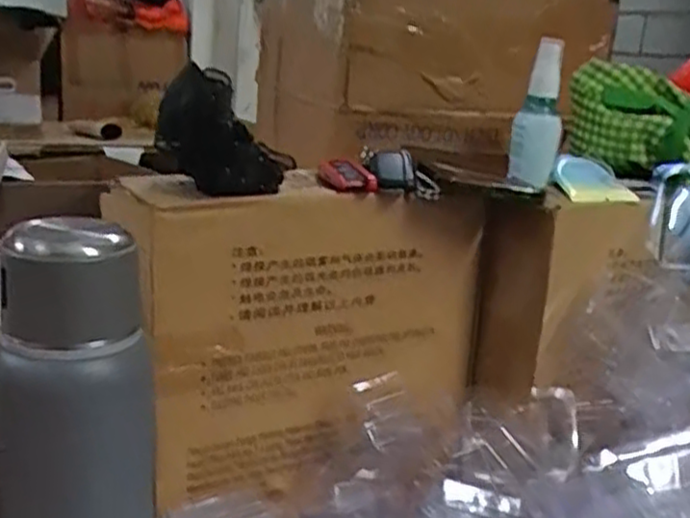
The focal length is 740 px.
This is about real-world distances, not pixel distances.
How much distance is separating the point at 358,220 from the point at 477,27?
0.332 metres

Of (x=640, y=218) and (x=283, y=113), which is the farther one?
(x=283, y=113)

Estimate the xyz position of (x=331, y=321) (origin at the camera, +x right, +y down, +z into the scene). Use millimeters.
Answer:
(-10, 48, 572)

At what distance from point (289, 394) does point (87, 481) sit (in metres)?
0.167

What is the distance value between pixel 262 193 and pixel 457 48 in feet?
1.352

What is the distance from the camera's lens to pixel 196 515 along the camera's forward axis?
556mm

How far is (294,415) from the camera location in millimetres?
578

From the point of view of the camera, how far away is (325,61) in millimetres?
1041

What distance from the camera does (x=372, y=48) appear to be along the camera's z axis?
77.6 centimetres

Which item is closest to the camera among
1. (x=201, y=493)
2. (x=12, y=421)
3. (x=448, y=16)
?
(x=12, y=421)

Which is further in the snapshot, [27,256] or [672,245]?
[672,245]

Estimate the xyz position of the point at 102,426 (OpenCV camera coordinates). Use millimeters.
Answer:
(-139, 96, 425)

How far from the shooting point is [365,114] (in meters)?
0.807

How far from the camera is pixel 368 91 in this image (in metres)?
0.804

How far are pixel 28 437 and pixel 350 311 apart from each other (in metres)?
0.249

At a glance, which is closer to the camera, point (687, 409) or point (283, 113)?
point (687, 409)

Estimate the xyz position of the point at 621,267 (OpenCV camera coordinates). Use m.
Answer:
(0.227, 0.007, 0.605)

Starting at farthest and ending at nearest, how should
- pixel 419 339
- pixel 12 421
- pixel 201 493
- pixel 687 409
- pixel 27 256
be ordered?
pixel 419 339
pixel 201 493
pixel 687 409
pixel 12 421
pixel 27 256

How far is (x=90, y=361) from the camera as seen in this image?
0.383 metres

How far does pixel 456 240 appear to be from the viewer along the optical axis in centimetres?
60.7

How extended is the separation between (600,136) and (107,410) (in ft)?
1.595

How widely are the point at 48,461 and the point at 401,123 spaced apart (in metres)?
0.488

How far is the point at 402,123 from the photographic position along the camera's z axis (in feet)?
2.550
